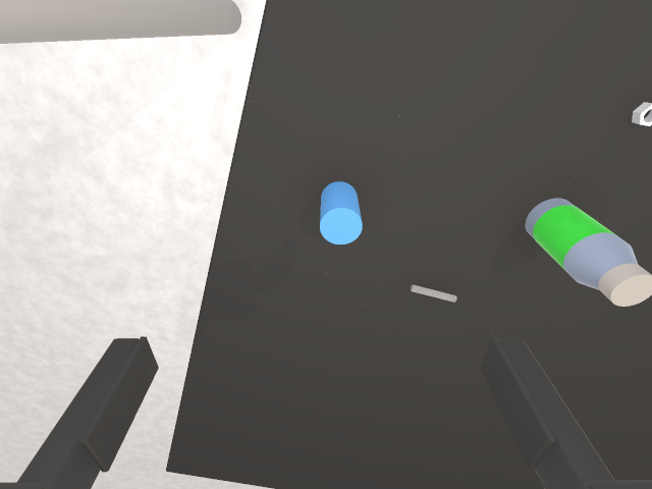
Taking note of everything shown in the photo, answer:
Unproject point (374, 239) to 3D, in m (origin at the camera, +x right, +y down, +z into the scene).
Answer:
(0.050, -0.005, 0.341)

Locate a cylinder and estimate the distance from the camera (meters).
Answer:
(339,214), 0.264 meters

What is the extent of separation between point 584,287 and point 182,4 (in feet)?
2.486

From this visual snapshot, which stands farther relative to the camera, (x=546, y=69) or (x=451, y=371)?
(x=451, y=371)

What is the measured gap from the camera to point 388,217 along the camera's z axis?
1.071 ft

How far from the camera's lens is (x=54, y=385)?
1.991 meters

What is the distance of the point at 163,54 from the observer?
3.434ft

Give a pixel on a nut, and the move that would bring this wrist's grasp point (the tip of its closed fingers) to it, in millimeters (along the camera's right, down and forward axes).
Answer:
(641,114), offset (254, -137, 164)

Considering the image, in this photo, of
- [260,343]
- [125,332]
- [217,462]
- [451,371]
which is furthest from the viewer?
[125,332]

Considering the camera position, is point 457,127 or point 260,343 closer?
point 457,127

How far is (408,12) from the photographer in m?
0.236

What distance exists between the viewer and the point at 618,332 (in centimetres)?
41.4

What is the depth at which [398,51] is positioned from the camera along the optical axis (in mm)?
249

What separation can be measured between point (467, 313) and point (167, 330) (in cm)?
170.4

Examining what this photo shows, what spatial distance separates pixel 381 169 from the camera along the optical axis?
0.300 meters

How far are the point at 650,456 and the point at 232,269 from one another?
2.597 ft

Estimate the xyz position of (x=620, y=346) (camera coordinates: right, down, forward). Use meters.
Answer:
(0.382, 0.132, 0.428)

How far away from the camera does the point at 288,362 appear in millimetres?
447

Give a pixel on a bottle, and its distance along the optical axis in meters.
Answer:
[589,252], 0.255 meters

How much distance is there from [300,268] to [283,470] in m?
0.473
